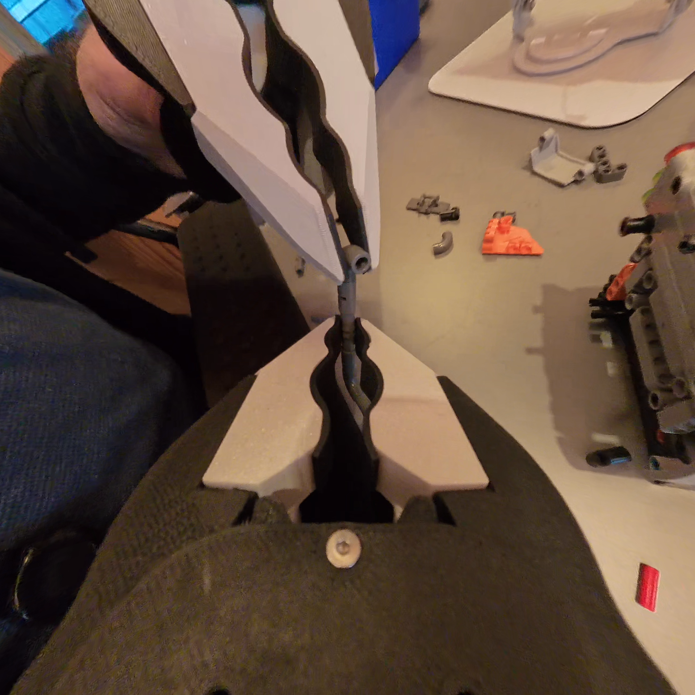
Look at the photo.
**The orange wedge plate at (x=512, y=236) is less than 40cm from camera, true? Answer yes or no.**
yes

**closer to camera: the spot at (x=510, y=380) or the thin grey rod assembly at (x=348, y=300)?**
thin grey rod assembly at (x=348, y=300)

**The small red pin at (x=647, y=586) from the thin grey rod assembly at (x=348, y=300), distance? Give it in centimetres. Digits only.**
17.1

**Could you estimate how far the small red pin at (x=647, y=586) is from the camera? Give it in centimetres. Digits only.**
12.0

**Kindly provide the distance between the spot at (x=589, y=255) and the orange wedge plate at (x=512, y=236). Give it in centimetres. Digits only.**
4.9

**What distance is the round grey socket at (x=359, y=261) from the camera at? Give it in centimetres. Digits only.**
10.5

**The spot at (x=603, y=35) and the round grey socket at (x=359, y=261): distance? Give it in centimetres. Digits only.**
36.5

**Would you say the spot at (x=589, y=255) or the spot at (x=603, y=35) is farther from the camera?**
spot at (x=603, y=35)

